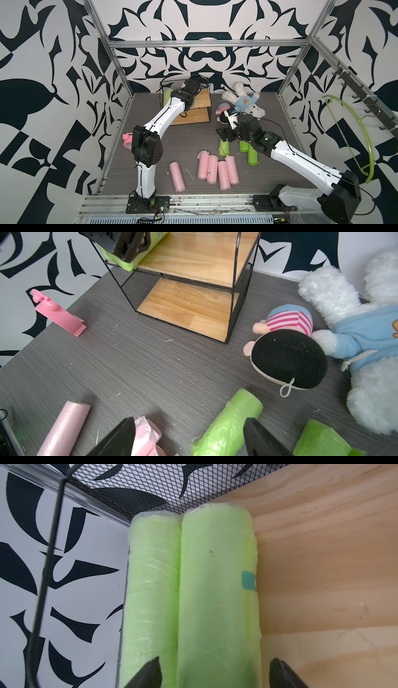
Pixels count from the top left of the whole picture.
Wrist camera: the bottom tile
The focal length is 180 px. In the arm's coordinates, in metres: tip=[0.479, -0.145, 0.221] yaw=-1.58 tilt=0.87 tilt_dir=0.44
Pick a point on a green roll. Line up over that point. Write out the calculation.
Green roll: at (216, 597)
Spot straight below the gripper: (212, 672)
Gap right in the image ≈ 0.009 m
Gap up in the image ≈ 0.035 m
Image right, in the arm's axes = (cos(yaw), sin(yaw)) = (cos(-1.58), sin(-1.58)) = (-0.009, -1.000)
Image up, in the arm's axes = (-sin(yaw), cos(yaw)) = (1.000, -0.009)
Move = gap right × image right + gap up × image up = 0.009 × (-0.009, -1.000) + 0.035 × (1.000, -0.009) = (0.035, -0.009) m
New position = tip + move = (0.479, -0.145) + (0.035, -0.009) = (0.514, -0.154) m
Distance to move = √(0.035² + (-0.009)²) = 0.036 m
Lined up before moving (within 0.02 m)? 0.036 ≥ 0.02, so no
